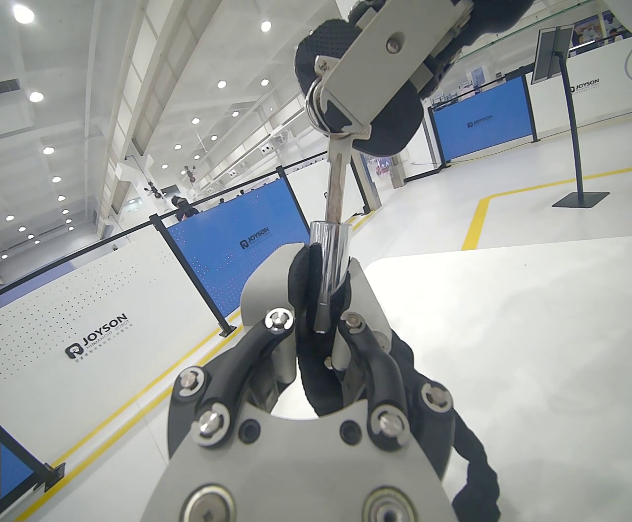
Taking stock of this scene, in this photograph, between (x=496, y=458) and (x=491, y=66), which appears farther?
(x=491, y=66)

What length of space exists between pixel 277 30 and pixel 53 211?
6231 mm

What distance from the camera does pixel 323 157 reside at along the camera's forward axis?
323.4 centimetres

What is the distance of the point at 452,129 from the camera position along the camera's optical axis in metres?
4.09

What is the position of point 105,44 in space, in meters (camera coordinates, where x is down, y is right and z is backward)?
(-3.171, -2.828, -3.001)

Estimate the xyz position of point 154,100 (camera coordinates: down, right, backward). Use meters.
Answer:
(-3.146, -2.814, -4.270)

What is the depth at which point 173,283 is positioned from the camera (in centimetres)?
210.6

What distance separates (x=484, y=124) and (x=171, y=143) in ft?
21.18

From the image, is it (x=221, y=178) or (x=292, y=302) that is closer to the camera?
(x=292, y=302)

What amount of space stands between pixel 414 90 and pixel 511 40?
602.5 centimetres

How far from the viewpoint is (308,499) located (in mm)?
48

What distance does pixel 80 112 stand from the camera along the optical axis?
3.73m

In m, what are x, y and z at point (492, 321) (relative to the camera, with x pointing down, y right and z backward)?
(0.091, 0.313, -0.375)

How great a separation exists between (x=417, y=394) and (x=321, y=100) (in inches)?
3.98

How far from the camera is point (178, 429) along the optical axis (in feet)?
0.21

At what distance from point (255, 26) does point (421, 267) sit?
501.9 centimetres

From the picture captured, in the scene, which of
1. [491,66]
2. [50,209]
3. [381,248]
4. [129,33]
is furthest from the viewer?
[50,209]

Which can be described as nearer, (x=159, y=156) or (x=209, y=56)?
(x=209, y=56)

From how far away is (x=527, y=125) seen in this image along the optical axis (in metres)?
3.41

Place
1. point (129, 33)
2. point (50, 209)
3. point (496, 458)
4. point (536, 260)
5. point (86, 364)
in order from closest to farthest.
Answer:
point (496, 458)
point (536, 260)
point (86, 364)
point (129, 33)
point (50, 209)

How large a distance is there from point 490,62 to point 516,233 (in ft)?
13.95

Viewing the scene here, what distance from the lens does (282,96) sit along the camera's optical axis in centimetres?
511.5

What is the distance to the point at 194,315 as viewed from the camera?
223.1 cm
